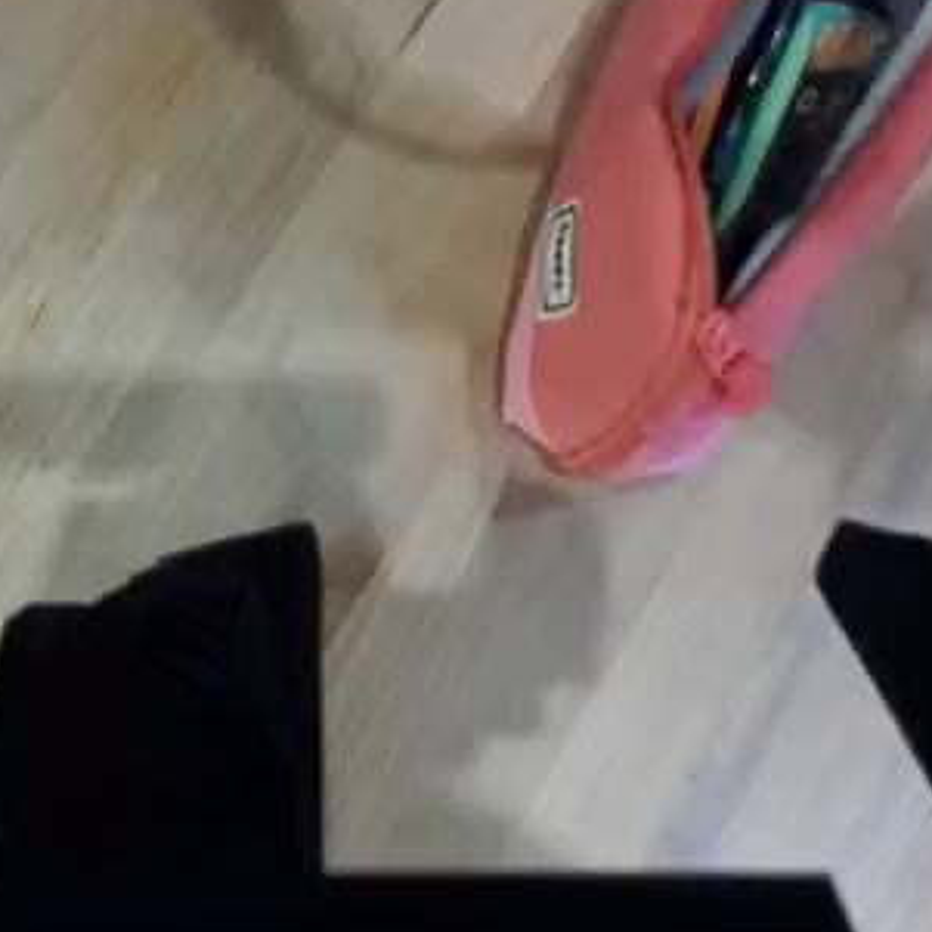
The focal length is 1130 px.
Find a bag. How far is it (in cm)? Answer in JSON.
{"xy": [679, 274], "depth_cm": 32.0}
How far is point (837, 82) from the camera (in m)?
0.388
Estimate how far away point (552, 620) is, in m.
0.406
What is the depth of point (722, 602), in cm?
41.4
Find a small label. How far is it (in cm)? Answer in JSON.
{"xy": [561, 227], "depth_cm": 36.9}
